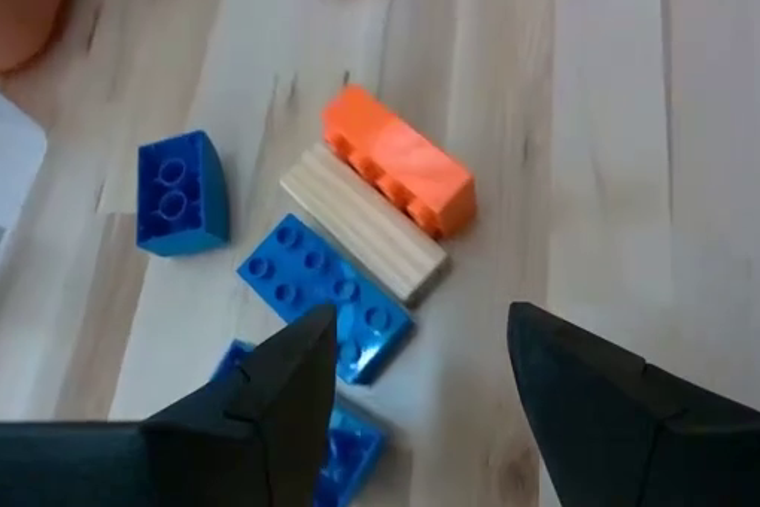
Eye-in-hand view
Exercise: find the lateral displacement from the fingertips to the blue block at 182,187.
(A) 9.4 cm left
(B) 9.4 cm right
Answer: A
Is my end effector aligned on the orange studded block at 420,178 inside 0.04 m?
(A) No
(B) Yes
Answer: B
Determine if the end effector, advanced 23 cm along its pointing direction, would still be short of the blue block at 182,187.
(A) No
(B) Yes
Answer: A
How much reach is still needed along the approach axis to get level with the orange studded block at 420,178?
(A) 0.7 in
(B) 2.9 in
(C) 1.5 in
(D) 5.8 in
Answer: B
